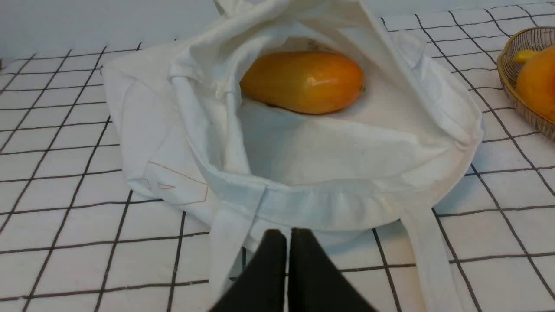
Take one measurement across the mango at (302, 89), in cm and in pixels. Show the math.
Physical span ≈ 6.0 cm
Opposite edges: (302, 50), (302, 113)
Span in pixels = 113 - 50 = 63 px
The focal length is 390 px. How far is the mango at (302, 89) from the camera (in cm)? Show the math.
Distance from the camera = focal length * physical span / span in pixels = 390 * 6.0 / 63 = 37.1 cm
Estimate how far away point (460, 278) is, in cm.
26.7
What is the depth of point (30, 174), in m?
0.377
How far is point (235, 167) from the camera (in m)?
0.260
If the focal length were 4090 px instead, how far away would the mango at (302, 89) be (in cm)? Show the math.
Distance from the camera = focal length * physical span / span in pixels = 4090 * 6.0 / 63 = 389.5 cm
